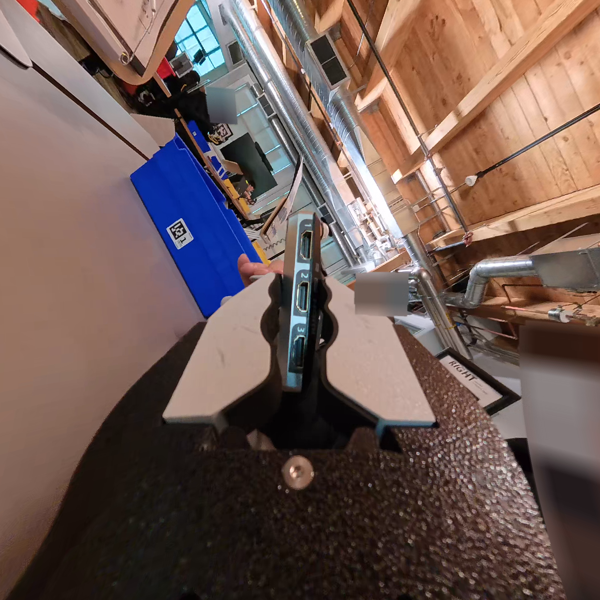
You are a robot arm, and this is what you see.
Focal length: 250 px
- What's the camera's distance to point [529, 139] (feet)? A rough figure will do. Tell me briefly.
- 8 feet, roughly.
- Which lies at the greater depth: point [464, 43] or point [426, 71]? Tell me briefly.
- Looks like point [426, 71].
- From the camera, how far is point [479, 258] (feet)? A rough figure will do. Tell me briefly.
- It's 13 feet away.
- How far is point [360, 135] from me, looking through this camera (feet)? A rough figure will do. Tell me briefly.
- 12 feet or so.
